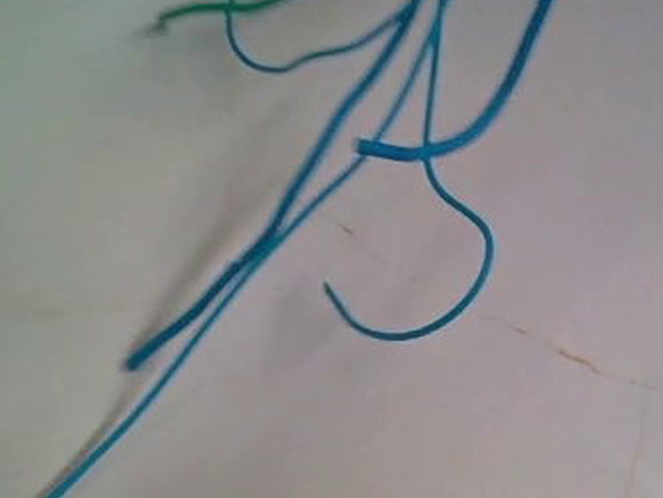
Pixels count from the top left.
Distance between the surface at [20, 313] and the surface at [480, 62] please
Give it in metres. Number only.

0.175

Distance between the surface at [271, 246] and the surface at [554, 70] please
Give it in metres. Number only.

0.139

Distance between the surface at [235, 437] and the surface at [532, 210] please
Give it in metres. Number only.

0.121

